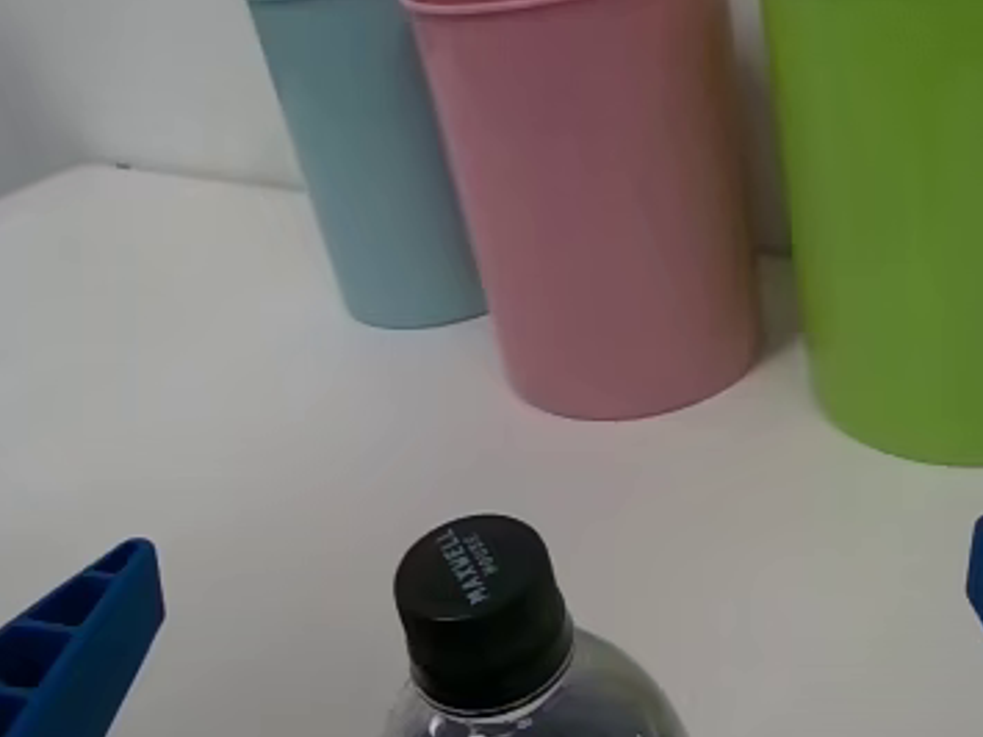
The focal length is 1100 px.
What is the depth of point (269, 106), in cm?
95.4
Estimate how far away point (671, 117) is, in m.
0.508
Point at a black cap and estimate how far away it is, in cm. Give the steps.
Pixel: (480, 605)
Edge pixels: (458, 519), (507, 707)
Apparent span = √((507 − 458)² + (707 − 519)²) = 194 px
Physical span ≈ 3.6 cm
Distance from the camera = focal length × physical span ÷ apparent span = 1100 × 3.6 ÷ 194 = 20.4 cm
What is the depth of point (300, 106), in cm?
65.3
